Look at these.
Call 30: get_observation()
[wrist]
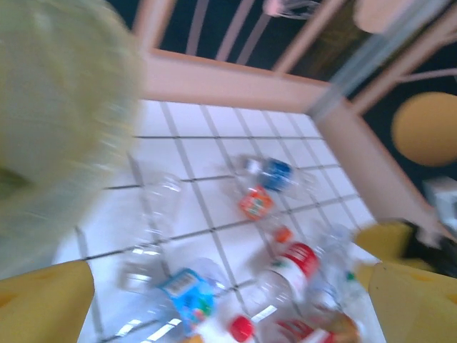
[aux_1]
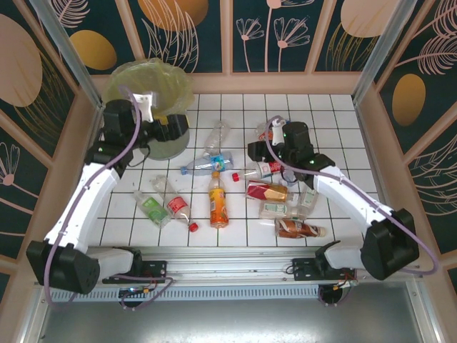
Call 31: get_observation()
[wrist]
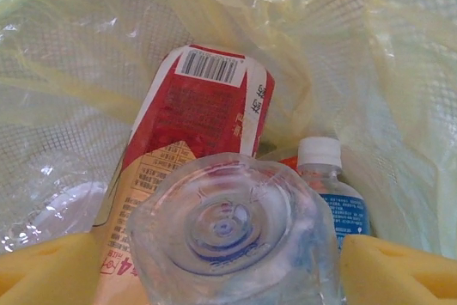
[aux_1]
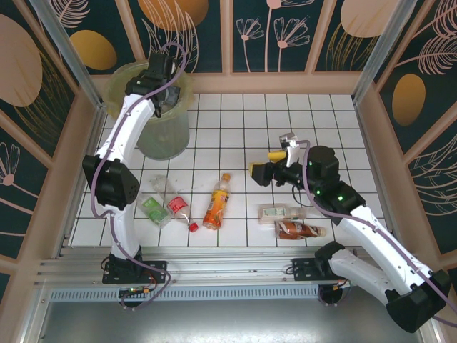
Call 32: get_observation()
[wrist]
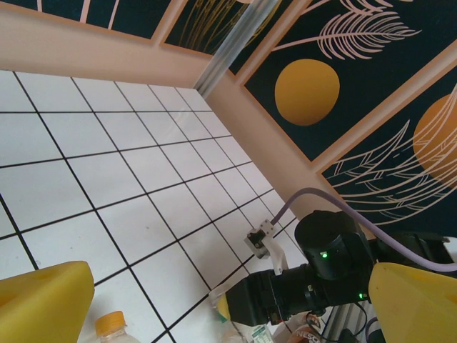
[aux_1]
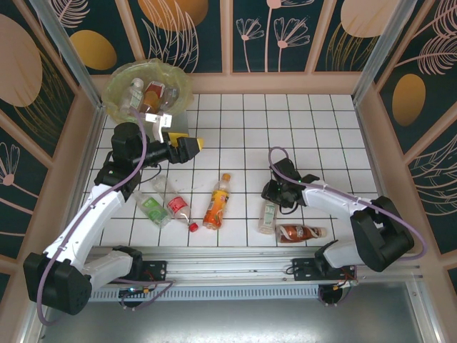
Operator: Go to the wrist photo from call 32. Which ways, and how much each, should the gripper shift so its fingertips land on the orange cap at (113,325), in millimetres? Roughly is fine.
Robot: 124 mm to the left, 208 mm down and 127 mm forward, relative to the hand.
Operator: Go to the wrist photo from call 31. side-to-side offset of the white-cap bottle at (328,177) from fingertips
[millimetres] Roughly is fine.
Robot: Should be 78 mm to the right.
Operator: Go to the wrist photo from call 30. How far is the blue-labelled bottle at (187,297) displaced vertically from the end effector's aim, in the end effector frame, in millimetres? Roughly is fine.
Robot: Just 203 mm down.
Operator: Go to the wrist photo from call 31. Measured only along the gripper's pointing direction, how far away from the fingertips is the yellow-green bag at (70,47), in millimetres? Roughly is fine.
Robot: 92 mm in the pointing direction.
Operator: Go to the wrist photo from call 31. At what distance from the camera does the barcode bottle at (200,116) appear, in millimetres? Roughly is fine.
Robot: Approximately 161 mm.
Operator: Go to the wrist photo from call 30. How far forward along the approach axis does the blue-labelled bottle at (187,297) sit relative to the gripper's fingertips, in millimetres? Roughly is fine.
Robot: It's 161 mm.
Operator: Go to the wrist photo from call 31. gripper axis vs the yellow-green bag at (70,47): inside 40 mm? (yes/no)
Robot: no
